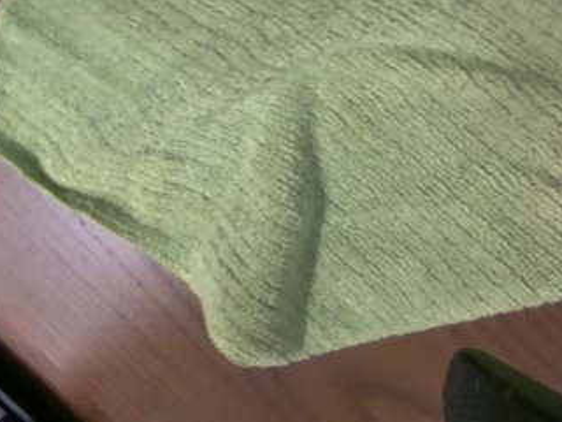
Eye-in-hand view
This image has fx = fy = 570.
Tell me if pixel (364, 340) is farther away than pixel (506, 113).
=> Yes.
Need depth of pixel (313, 306) from the camera. Give it in centimeters. No need to be exact.
=> The camera is 27 centimeters from pixel (313, 306).
Checking: how far is pixel (301, 4) from my camera right now? Give it in centimeters. No need to be exact.
=> 22 centimeters.
What depth would a depth sensor at the camera report for pixel (420, 419)? Give it in centimeters. No need to be exact.
=> Looks like 29 centimeters.
What's the camera's distance to pixel (181, 174)? Give it in centimeters. No need to be exact.
=> The camera is 26 centimeters from pixel (181, 174).
Does the gap between the lens and pixel (431, 287) exceed 20 centimeters?
=> Yes.
